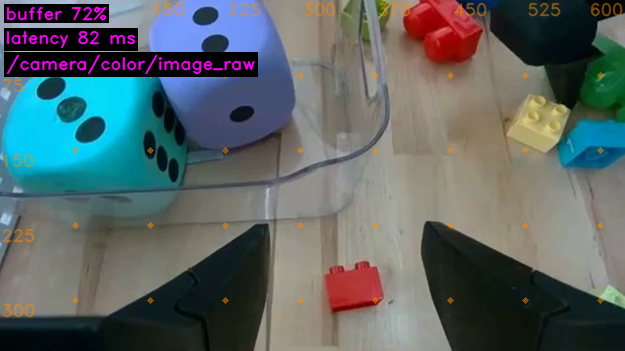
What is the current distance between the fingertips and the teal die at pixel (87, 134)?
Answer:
17.2 cm
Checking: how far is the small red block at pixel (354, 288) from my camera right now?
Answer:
21.7 cm
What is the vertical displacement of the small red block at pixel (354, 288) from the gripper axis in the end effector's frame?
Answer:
down: 8.2 cm
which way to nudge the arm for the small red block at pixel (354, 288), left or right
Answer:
right
